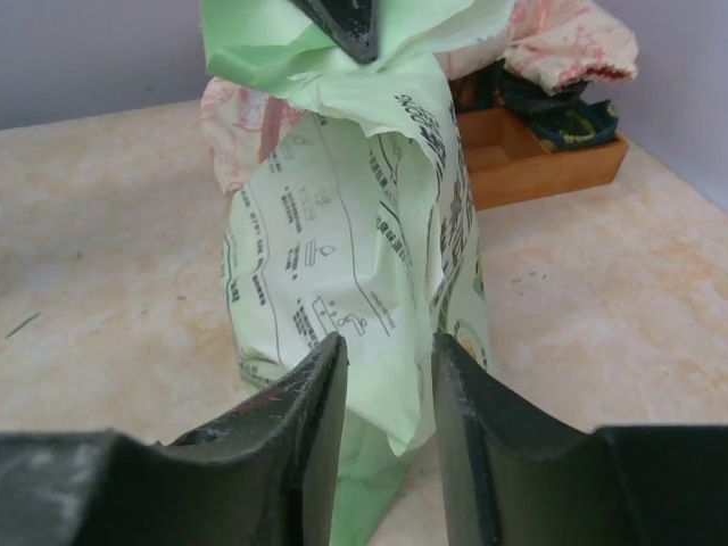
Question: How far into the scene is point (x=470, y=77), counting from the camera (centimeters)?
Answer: Around 47.9 cm

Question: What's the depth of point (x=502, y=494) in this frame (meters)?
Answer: Around 0.062 m

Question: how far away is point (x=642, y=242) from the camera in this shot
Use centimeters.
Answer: Around 43.7 cm

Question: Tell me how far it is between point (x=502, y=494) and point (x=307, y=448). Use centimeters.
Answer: Around 4.2 cm

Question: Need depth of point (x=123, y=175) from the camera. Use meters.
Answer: Around 0.504 m

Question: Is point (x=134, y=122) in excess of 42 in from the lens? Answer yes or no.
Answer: No

